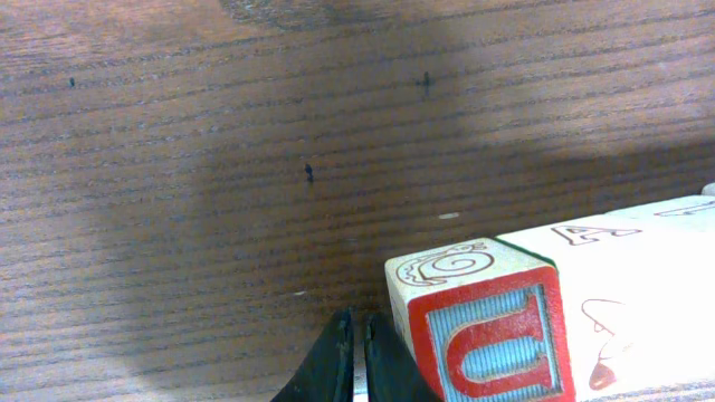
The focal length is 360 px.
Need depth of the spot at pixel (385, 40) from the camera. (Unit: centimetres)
9.2 centimeters
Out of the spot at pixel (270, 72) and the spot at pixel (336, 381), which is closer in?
the spot at pixel (336, 381)
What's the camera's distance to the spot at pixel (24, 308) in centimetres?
9.3 centimeters
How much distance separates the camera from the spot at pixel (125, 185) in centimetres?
9.2 centimeters
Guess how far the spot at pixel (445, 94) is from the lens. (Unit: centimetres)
9.4 centimeters
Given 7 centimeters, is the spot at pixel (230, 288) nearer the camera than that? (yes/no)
no
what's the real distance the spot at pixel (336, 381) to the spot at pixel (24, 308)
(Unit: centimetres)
8.8 centimeters
